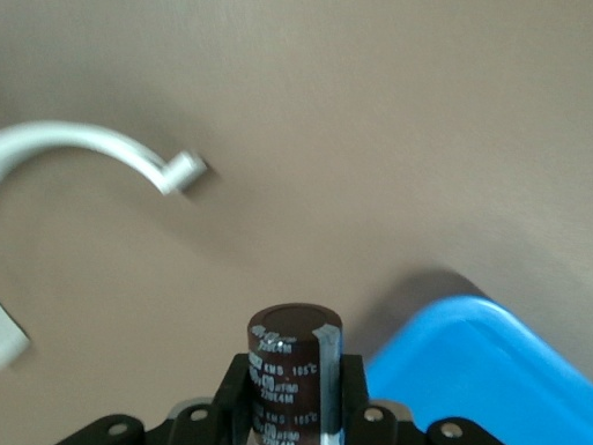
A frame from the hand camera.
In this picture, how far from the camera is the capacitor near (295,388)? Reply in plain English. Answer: Looks like 0.130 metres.
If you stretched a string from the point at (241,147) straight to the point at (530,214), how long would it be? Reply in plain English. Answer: They're about 0.180 metres apart.
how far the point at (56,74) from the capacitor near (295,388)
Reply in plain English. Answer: Approximately 0.245 metres.
